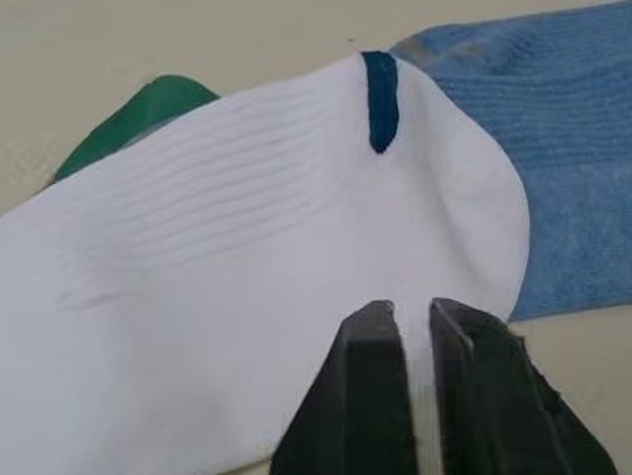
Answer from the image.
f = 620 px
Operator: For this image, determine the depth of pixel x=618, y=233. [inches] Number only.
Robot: 5.6
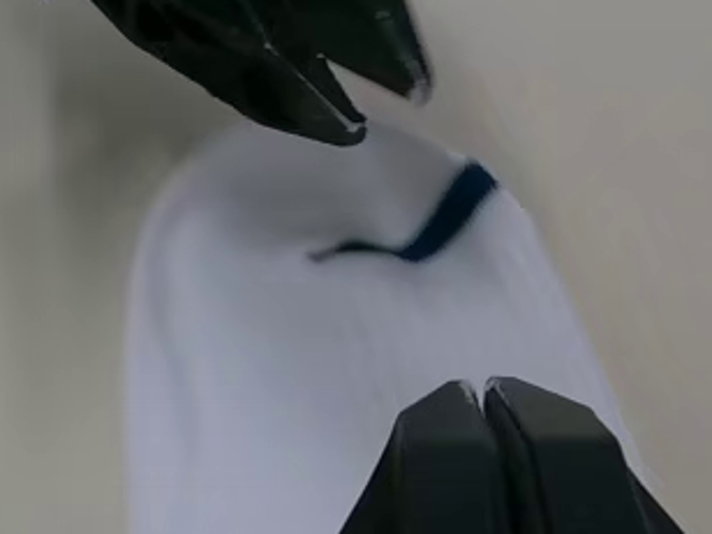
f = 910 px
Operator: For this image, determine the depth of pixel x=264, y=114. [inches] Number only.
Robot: 5.9
